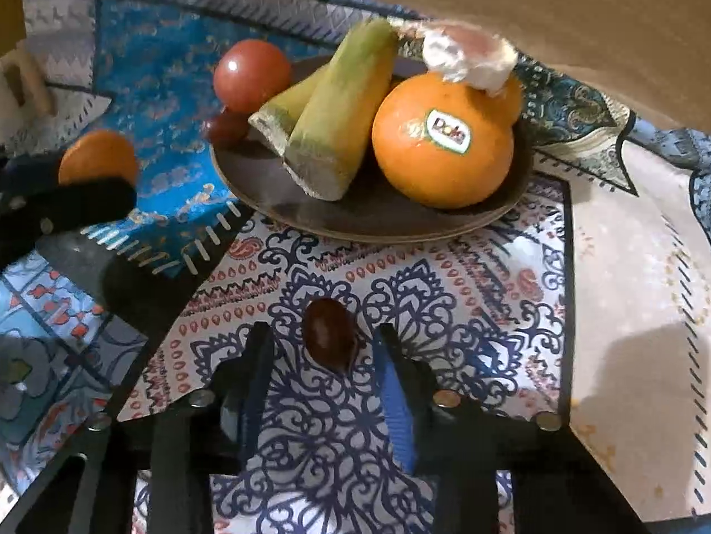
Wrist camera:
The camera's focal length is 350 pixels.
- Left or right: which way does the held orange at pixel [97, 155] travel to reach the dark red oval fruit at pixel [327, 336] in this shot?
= right
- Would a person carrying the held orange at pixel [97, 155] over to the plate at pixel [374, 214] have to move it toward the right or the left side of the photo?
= right
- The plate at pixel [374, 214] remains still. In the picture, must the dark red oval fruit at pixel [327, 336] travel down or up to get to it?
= up
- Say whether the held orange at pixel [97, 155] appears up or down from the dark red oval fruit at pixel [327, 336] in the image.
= up
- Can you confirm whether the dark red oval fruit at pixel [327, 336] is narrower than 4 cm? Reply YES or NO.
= YES
